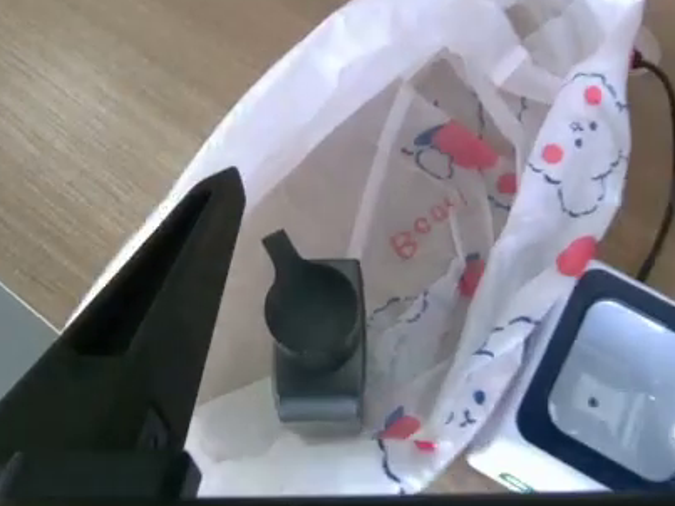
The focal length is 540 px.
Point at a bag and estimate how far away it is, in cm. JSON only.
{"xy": [422, 143], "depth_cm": 35.9}
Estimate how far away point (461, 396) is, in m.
0.23
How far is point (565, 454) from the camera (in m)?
0.23
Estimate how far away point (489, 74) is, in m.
0.36
